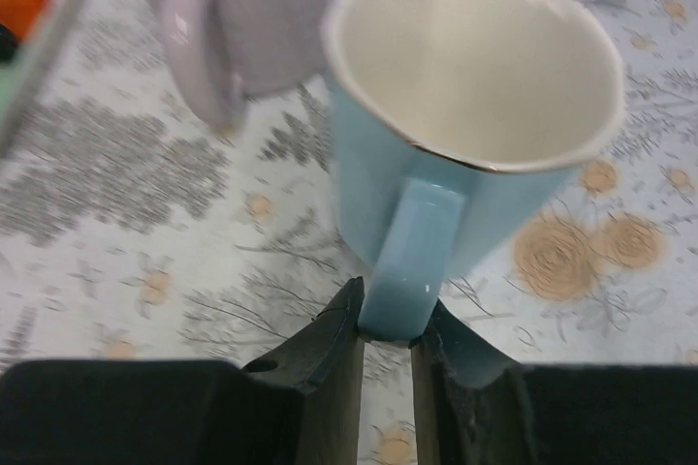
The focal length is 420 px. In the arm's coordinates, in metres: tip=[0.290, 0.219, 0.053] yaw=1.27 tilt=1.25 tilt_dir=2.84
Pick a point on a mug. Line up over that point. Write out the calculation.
Mug: at (243, 48)
Going straight down, the gripper lands at: (386, 288)
Offset right in the picture ≈ -0.072 m
Offset up in the picture ≈ 0.127 m
Picture right, in the arm's axes = (cos(yaw), sin(yaw)) = (cos(1.27), sin(1.27)) = (0.296, 0.955)
Picture up, in the arm's axes = (-sin(yaw), cos(yaw)) = (-0.955, 0.296)
Move = offset right · picture right + offset up · picture up = -0.072 · (0.296, 0.955) + 0.127 · (-0.955, 0.296) = (-0.143, -0.031) m
New position = tip + move = (0.290, 0.219) + (-0.143, -0.031) = (0.147, 0.188) m
Length of the move = √((-0.143)² + (-0.031)²) = 0.146 m
Lined up already (within 0.02 m)? 0.146 ≥ 0.02, so no
